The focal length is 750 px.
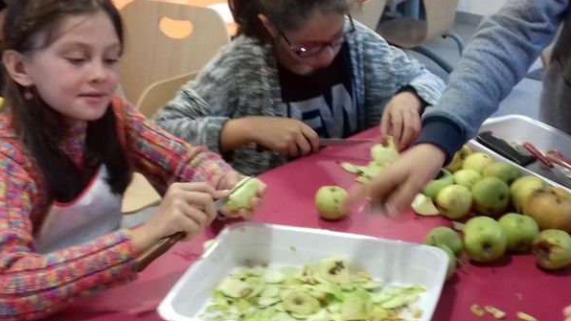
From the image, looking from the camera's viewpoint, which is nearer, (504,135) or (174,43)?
(504,135)

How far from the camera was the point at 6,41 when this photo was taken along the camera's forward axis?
1.46m

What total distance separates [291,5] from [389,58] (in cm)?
38

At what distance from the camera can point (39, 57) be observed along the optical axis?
1.40 meters

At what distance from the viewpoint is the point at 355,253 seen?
3.94ft

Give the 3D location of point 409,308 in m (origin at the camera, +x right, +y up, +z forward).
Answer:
(0.18, -0.21, 1.08)

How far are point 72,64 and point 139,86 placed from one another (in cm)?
123

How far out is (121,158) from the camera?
1517 millimetres

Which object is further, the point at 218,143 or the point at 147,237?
the point at 218,143

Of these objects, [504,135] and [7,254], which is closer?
[7,254]

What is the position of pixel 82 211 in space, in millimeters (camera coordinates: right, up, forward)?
(-379, -95, 1441)

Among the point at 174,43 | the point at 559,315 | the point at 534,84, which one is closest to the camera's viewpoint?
the point at 559,315

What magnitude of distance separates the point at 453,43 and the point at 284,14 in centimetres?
367

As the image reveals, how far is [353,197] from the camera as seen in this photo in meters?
1.36

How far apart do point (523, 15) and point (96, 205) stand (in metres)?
0.87

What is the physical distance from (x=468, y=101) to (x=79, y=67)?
2.30 ft

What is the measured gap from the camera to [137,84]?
262 centimetres

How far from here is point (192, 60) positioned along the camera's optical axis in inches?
97.6

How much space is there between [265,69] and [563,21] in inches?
27.8

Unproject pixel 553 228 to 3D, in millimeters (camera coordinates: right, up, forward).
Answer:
(439, -112, 1213)

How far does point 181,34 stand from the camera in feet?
9.28

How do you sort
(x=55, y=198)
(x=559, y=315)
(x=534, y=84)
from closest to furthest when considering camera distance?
1. (x=559, y=315)
2. (x=55, y=198)
3. (x=534, y=84)

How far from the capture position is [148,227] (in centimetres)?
119
